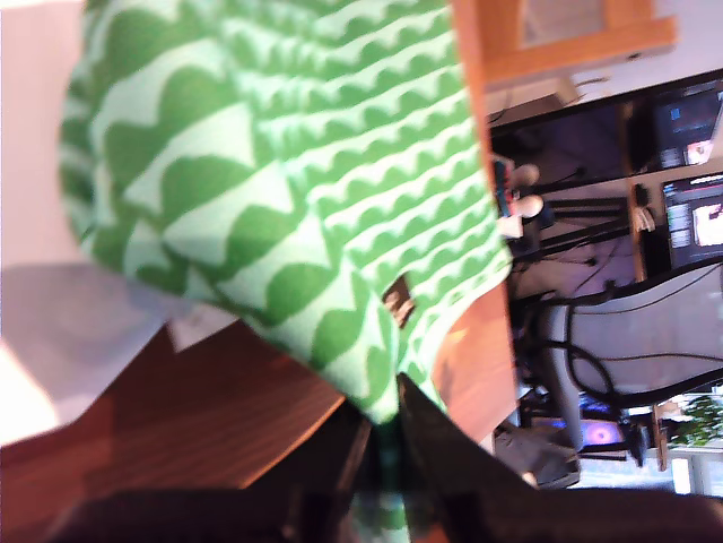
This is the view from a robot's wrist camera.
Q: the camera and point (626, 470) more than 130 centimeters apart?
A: yes
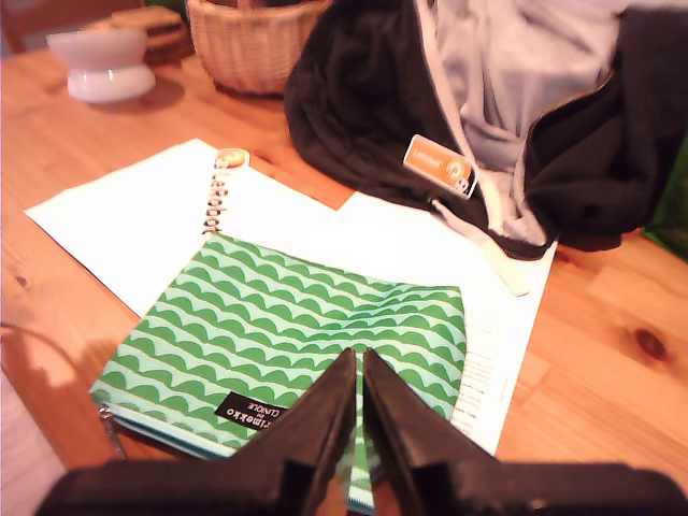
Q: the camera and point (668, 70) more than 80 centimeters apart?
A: no
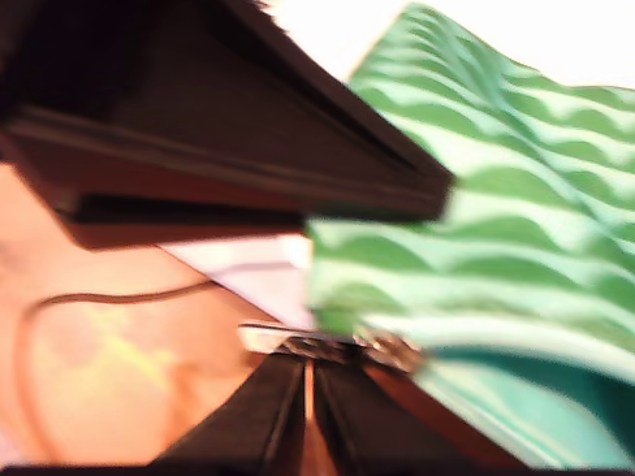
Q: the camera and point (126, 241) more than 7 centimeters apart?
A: yes
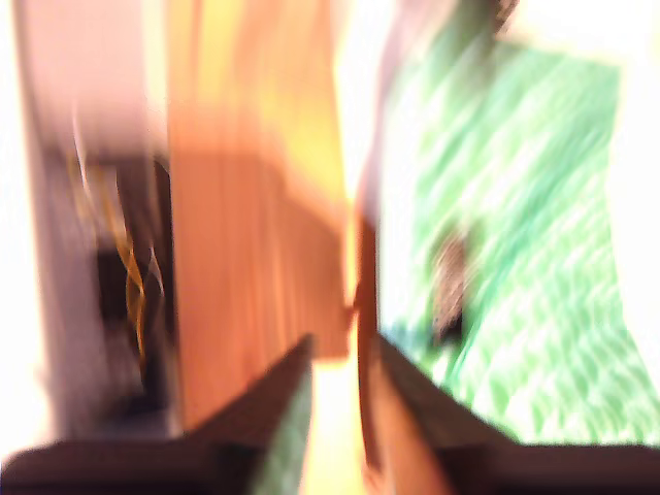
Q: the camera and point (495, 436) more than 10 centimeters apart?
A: no
